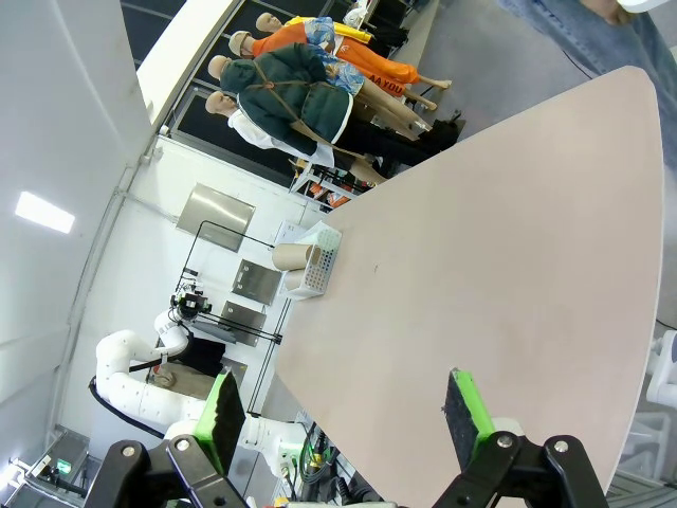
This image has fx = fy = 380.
Input: Depth of the spot at (527, 161) from the viewer, in inches? A rough figure will do.
Output: Around 18 inches.
Input: Of the spot at (257, 308) and the spot at (120, 482), which one is farther from the camera?
Output: Probably the spot at (257, 308).
Input: Camera distance of the spot at (12, 204), in inches? A rough figure will do.
Output: The depth is 67 inches.
Input: How far is the spot at (431, 472) from me, looking through this camera, in inches? A rough figure will do.
Output: About 17 inches.
Input: For my depth test, please say which of the spot at (433, 445) and the spot at (52, 382) is the farther object.
Output: It's the spot at (52, 382).
